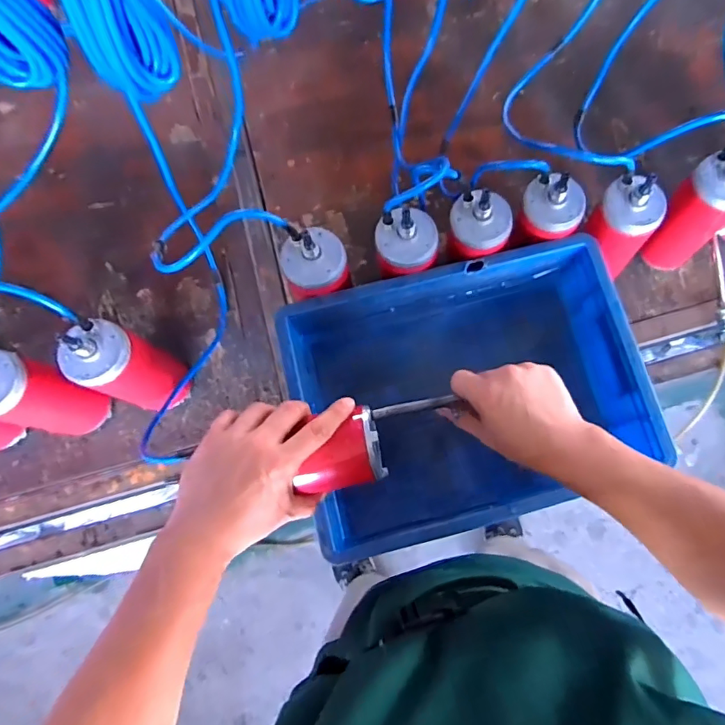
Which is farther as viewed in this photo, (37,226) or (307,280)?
(37,226)

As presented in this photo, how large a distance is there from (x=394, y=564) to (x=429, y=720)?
1.111 metres

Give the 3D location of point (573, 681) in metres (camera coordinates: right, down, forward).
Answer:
(0.128, 0.192, 0.282)

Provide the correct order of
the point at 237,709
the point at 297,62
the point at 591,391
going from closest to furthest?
the point at 591,391
the point at 297,62
the point at 237,709

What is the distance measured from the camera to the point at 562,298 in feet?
2.124

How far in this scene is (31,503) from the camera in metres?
0.709

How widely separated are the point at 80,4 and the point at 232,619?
4.420 feet

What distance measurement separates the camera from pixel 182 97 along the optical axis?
0.854 meters

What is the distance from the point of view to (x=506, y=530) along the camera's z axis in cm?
133.4

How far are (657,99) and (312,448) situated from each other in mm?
818

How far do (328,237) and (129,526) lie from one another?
46.5 centimetres

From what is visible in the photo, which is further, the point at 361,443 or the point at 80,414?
the point at 80,414

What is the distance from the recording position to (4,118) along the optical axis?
880mm

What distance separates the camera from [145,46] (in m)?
0.463

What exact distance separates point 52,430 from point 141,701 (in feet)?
1.557

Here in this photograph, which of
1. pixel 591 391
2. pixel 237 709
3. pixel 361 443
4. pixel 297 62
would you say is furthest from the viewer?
pixel 237 709

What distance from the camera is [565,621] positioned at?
1.216 feet

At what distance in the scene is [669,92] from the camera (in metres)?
0.774

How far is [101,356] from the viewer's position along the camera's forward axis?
0.567 metres

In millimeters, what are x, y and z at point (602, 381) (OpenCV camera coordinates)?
(310, 25, 603)

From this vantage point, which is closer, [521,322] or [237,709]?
[521,322]

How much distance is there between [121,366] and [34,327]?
301 millimetres

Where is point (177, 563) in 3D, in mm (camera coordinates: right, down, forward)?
(-142, 157, 400)
